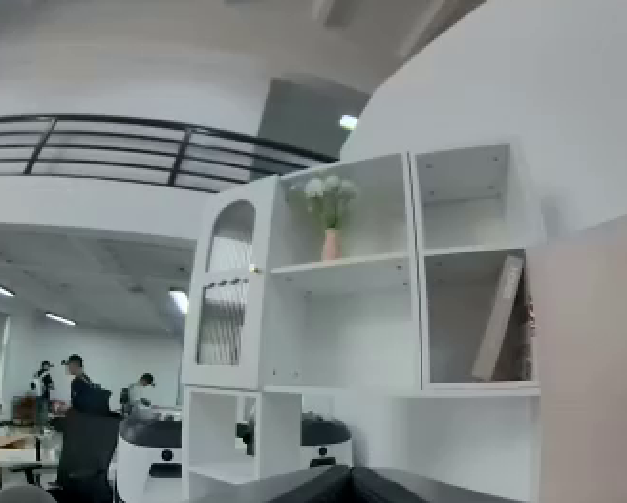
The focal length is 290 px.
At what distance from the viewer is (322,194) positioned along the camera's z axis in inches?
32.76

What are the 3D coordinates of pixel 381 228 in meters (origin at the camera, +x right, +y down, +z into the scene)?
(0.230, -0.083, 0.988)

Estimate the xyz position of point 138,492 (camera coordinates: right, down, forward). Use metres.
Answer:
(-0.841, 1.022, 0.920)

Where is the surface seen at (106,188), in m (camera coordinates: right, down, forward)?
(-1.794, -0.621, 2.337)

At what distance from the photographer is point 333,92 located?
3.939m

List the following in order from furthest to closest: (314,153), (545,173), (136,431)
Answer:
(314,153) → (136,431) → (545,173)

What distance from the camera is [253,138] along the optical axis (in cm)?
315.5

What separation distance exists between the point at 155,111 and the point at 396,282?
3435 mm

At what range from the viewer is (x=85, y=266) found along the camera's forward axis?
3.087 m

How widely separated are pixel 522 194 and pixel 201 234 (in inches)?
37.97

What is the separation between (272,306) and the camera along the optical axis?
794 mm

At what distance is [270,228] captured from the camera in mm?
858

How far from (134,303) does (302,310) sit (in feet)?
13.877

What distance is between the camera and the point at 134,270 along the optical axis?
3.470m

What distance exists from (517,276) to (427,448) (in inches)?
34.38

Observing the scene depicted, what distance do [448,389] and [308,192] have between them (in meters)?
0.630

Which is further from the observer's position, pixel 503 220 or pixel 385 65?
pixel 385 65

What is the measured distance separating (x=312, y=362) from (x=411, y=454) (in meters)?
0.684

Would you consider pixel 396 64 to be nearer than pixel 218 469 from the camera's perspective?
No

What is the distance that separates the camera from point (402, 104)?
1.962 metres

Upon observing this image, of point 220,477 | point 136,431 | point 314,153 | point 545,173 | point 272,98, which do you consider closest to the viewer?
point 220,477

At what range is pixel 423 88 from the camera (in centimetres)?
175.4

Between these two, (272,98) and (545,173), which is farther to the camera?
(272,98)
